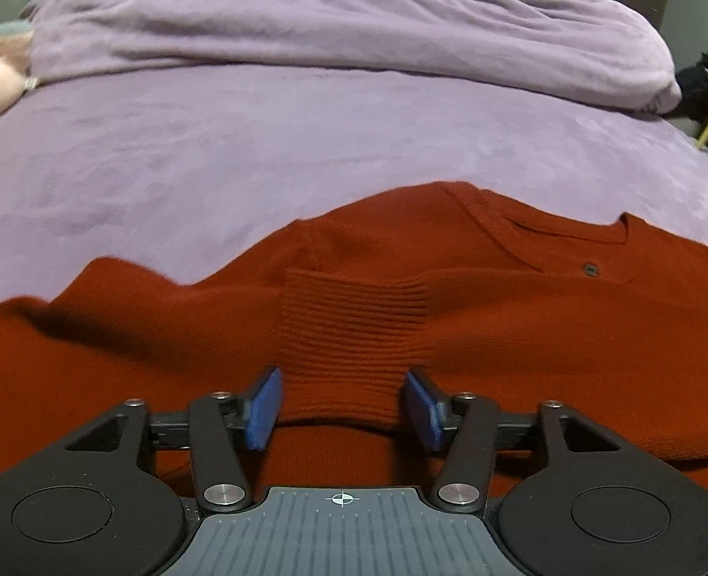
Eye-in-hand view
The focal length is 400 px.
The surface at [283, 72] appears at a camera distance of 49 centimeters.
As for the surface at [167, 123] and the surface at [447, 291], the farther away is the surface at [167, 123].
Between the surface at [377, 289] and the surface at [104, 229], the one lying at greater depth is the surface at [104, 229].
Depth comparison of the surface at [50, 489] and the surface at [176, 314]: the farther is the surface at [176, 314].
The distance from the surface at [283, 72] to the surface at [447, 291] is 46 centimeters.
